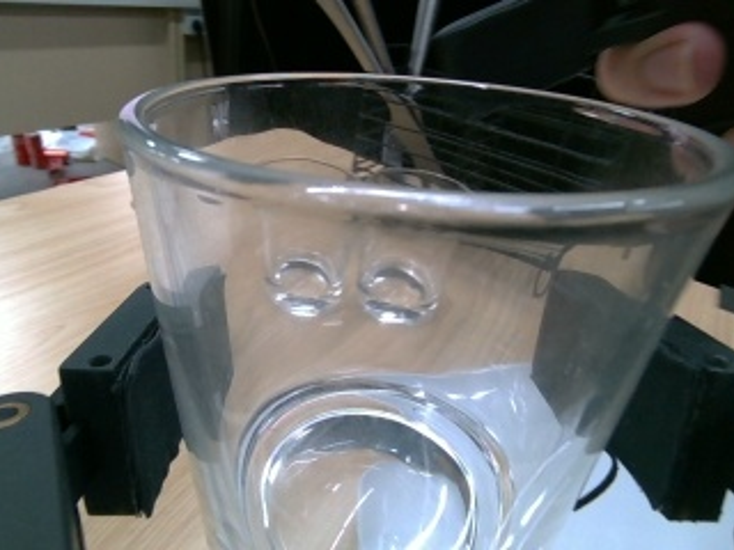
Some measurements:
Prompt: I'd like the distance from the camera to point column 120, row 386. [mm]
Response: Estimated at 66 millimetres.

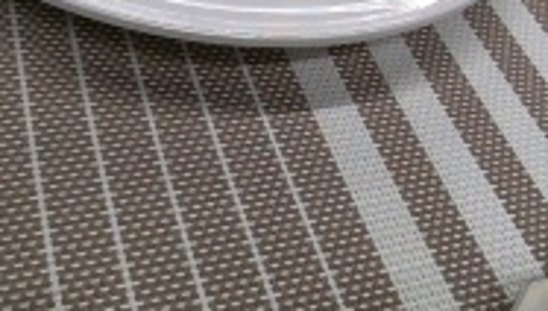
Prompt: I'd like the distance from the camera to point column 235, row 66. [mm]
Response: Estimated at 152 millimetres.

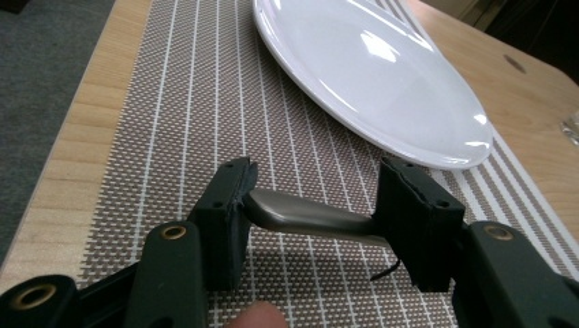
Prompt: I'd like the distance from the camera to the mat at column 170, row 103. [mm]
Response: Estimated at 134 millimetres.

